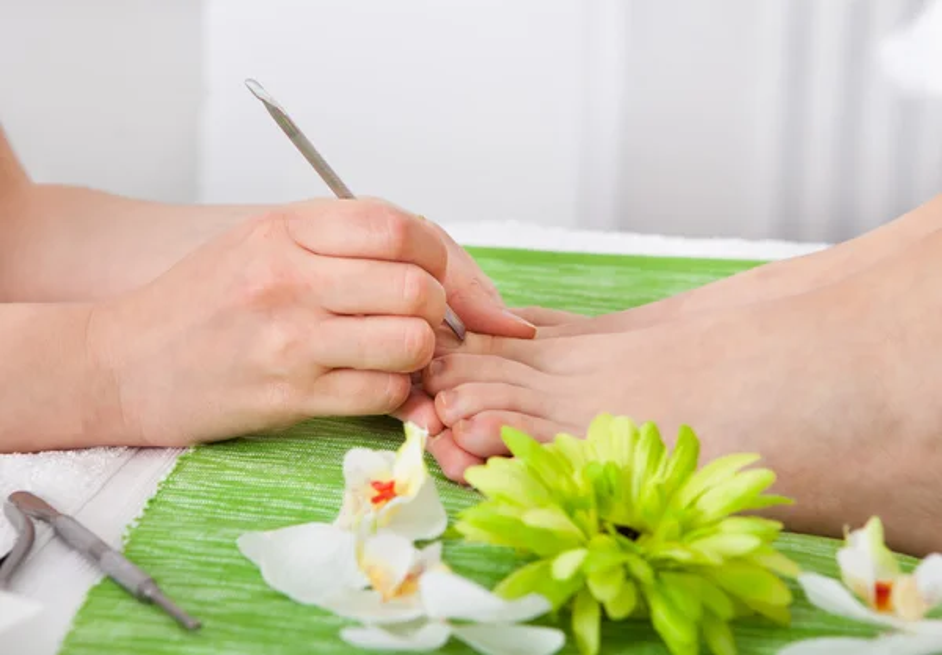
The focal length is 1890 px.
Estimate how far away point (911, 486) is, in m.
0.690
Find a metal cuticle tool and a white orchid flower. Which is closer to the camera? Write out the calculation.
Metal cuticle tool: at (324, 171), depth: about 75.1 cm
White orchid flower: at (344, 569), depth: about 60.9 cm
Depths: 60.9 < 75.1
Closer to the camera: white orchid flower
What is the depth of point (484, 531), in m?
0.589
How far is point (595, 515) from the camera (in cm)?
58.6
